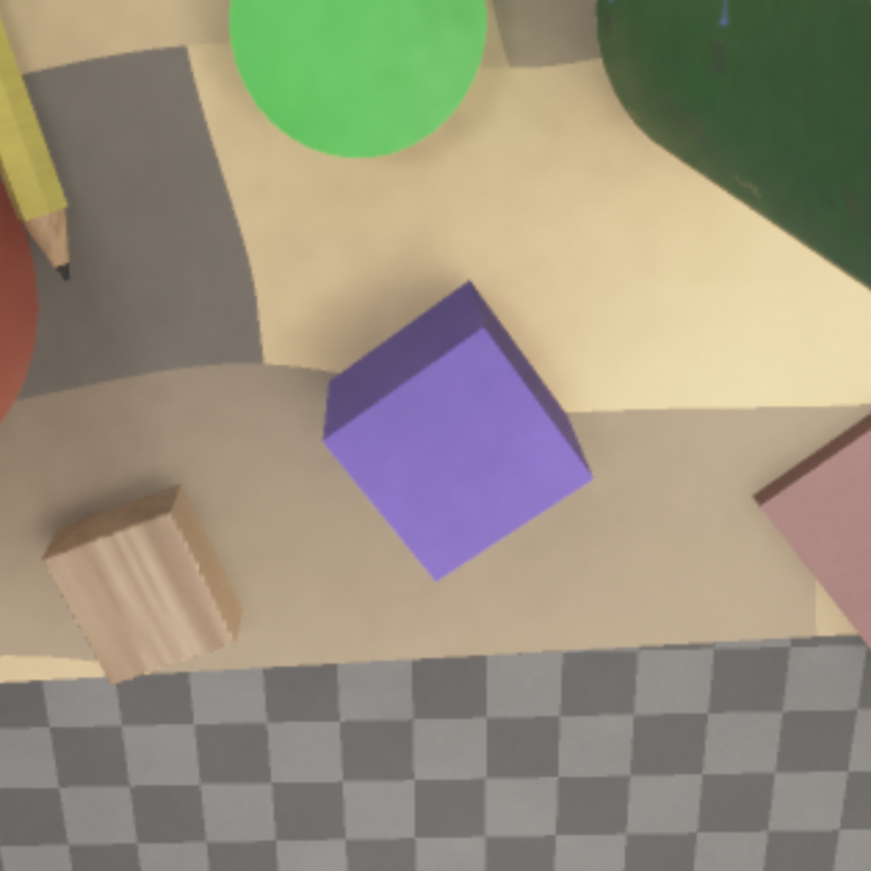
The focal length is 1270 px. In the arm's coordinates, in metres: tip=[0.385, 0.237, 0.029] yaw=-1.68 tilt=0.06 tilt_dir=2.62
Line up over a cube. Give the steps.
Cube: at (452, 432)
Going straight down, the gripper lands at: (412, 461)
Offset right in the image ≈ 0.006 m
Offset up in the image ≈ 0.006 m
Image right, in the arm's axes = (cos(yaw), sin(yaw)) = (cos(-1.68), sin(-1.68)) = (-0.109, -0.994)
Image up, in the arm's axes = (-sin(yaw), cos(yaw)) = (0.994, -0.109)
Move = offset right * image right + offset up * image up = 0.006 * (-0.109, -0.994) + 0.006 * (0.994, -0.109) = (0.005, -0.007) m
New position = tip + move = (0.385, 0.237) + (0.005, -0.007) = (0.390, 0.230) m
Distance to move = sqrt(0.005^2 + (-0.007)^2) = 0.009 m
Lined up already (within 0.02 m)? 0.009 < 0.02, so yes
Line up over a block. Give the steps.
Block: at (145, 584)
Going straight down, the gripper lands at: (412, 461)
Offset right in the image ≈ -0.046 m
Offset up in the image ≈ -0.031 m
Image right, in the arm's axes = (cos(yaw), sin(yaw)) = (cos(-1.68), sin(-1.68)) = (-0.109, -0.994)
Image up, in the arm's axes = (-sin(yaw), cos(yaw)) = (0.994, -0.109)
Move = offset right * image right + offset up * image up = -0.046 * (-0.109, -0.994) + (-0.031) * (0.994, -0.109) = (-0.026, 0.049) m
New position = tip + move = (0.385, 0.237) + (-0.026, 0.049) = (0.359, 0.286) m
Distance to move = sqrt((-0.026)^2 + 0.049^2) = 0.055 m
Lined up already (within 0.02 m)? 0.055 >= 0.02, so no
